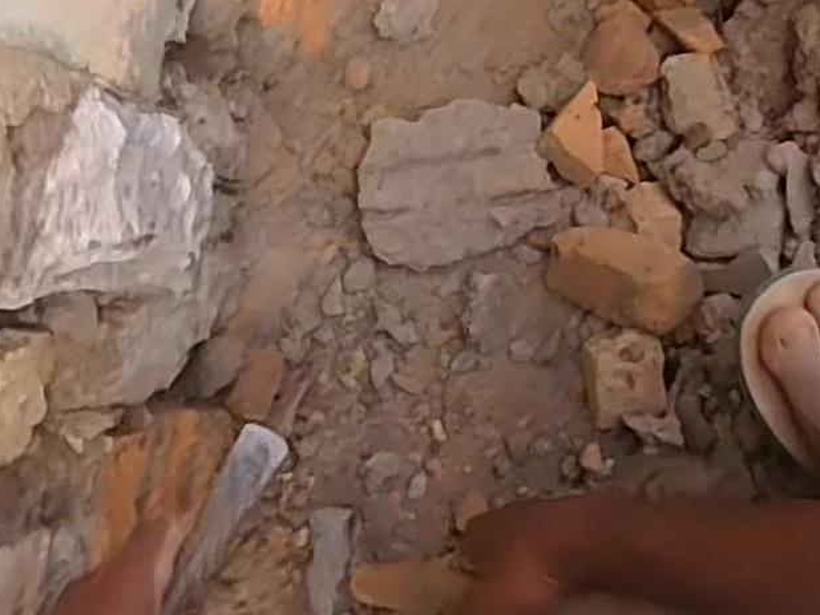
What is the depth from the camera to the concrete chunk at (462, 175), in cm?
73.1
